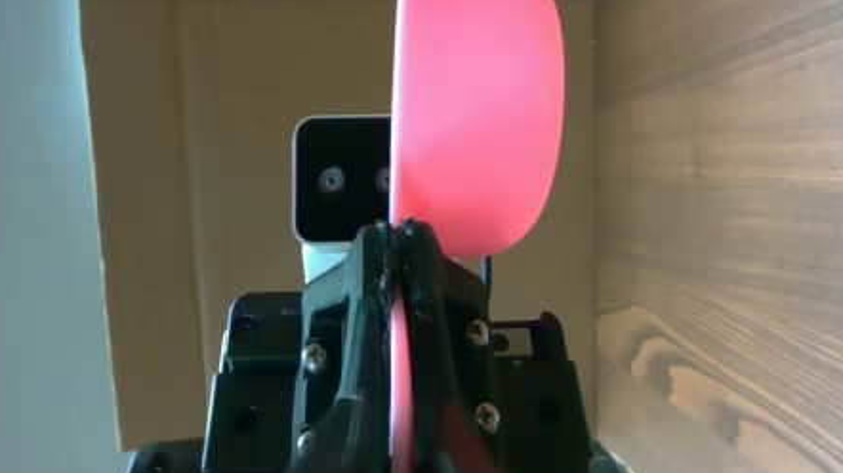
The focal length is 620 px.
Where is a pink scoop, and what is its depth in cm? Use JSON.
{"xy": [475, 35], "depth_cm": 12.9}
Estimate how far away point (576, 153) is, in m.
0.930
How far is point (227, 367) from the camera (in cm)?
17.2
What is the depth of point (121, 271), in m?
0.967
